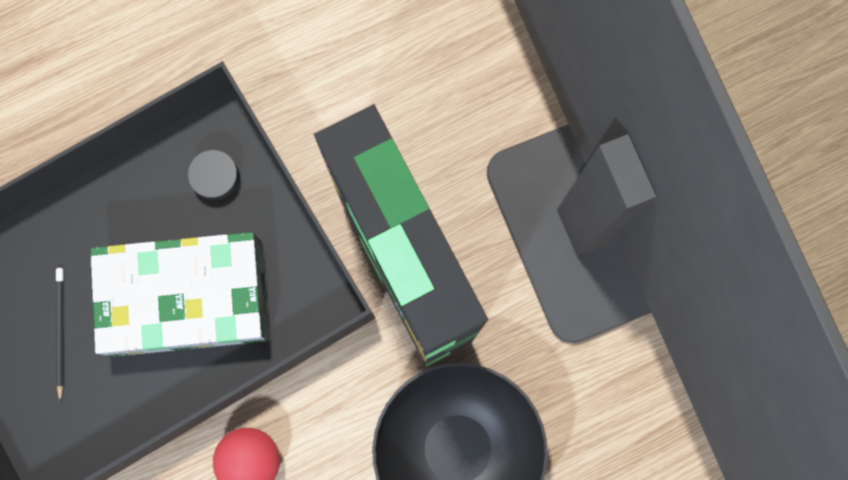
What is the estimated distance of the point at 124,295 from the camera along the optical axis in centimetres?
101.7

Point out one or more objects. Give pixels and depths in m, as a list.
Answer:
- cylinder (214, 176): 1.072 m
- ball (246, 456): 0.989 m

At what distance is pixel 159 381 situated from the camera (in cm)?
106.3

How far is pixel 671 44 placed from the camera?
25.91 inches

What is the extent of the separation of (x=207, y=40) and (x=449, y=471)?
0.533m

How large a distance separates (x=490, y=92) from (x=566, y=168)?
11.9cm

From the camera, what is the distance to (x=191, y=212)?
1092 mm

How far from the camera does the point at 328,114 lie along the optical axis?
1.112 m

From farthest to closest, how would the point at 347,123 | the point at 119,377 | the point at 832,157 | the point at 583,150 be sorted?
the point at 832,157 → the point at 119,377 → the point at 583,150 → the point at 347,123

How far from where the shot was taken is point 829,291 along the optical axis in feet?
6.502

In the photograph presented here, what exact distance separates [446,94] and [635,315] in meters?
0.312

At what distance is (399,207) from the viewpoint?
0.803 m

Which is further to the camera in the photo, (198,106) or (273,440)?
(198,106)

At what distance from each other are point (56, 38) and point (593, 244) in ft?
2.055

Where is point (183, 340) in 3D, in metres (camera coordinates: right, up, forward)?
(-0.237, -0.099, 1.010)

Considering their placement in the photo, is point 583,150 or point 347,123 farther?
point 583,150

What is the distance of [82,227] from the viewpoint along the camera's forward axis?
1089 millimetres

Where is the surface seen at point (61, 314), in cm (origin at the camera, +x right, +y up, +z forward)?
(-37.9, -7.8, 106.9)
